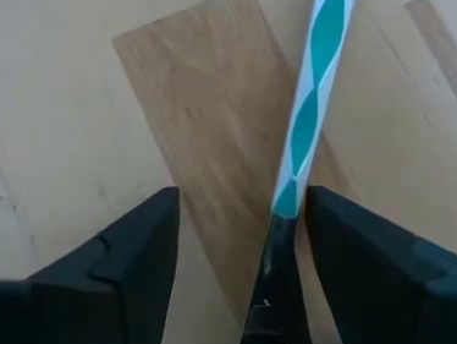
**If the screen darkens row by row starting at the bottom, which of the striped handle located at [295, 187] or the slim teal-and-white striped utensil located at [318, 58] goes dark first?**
the striped handle

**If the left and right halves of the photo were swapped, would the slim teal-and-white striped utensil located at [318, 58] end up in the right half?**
no

